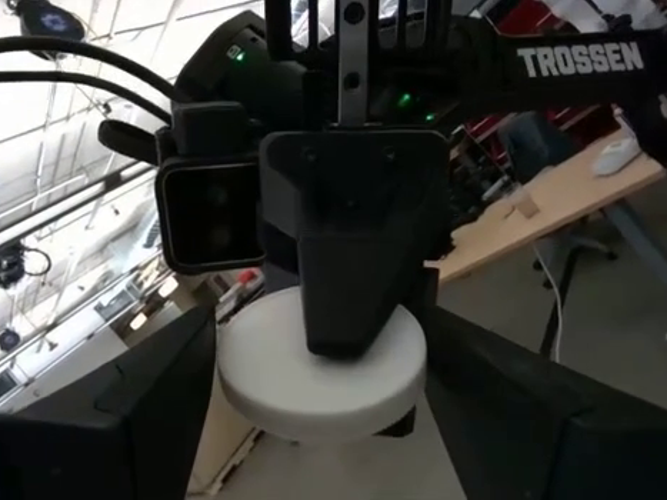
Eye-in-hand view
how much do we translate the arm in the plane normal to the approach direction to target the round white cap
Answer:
0.4 cm left and 0.2 cm down, roughly.
